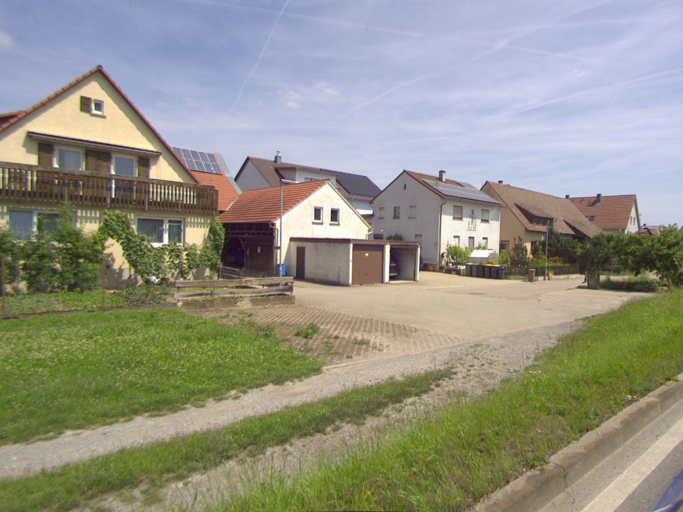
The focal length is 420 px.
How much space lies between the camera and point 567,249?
4347 centimetres

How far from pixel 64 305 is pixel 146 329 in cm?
577

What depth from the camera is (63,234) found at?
15.3m

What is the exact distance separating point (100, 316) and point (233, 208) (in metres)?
25.1

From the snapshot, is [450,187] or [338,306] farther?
[450,187]

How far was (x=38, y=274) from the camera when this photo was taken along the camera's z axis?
1519 cm

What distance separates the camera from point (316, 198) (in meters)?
29.0

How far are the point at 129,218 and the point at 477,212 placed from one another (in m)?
32.5

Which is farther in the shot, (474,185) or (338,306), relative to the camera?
(474,185)

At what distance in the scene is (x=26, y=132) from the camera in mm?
17629

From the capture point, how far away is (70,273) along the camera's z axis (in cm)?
1561

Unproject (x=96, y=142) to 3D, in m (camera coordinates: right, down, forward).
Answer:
(-10.74, -4.81, 19.12)

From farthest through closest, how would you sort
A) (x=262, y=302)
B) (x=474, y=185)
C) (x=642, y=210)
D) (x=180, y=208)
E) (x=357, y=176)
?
(x=642, y=210) → (x=357, y=176) → (x=474, y=185) → (x=180, y=208) → (x=262, y=302)

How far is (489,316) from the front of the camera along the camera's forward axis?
12.6 metres

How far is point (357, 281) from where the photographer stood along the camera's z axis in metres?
23.8

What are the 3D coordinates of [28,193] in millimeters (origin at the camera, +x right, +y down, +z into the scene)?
(-11378, -2188, 15981)

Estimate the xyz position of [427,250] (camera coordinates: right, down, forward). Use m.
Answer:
(7.96, -0.53, 38.84)

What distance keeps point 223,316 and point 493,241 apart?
37.4 meters

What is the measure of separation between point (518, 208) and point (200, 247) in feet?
136

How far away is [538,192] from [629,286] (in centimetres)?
3863

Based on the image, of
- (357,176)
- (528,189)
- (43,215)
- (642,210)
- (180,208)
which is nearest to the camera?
(43,215)

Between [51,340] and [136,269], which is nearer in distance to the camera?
[51,340]

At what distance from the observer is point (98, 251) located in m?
16.7
